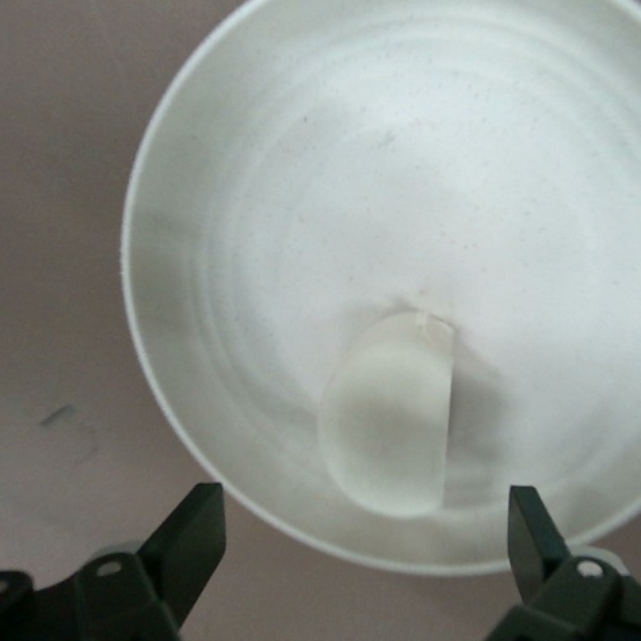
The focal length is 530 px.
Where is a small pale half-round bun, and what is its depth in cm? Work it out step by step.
Location: (388, 419)
Edge pixels: (377, 512), (391, 315)
Apparent size = √((391 − 377)² + (512 − 315)²) = 197 px
Real size ≈ 6.6 cm
Depth = focal length × real size / apparent size = 530 × 6.6 / 197 = 17.8 cm
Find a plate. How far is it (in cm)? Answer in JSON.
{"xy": [503, 193], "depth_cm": 17.0}
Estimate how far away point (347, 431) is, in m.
0.165
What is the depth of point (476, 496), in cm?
19.9
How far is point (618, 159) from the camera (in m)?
0.162
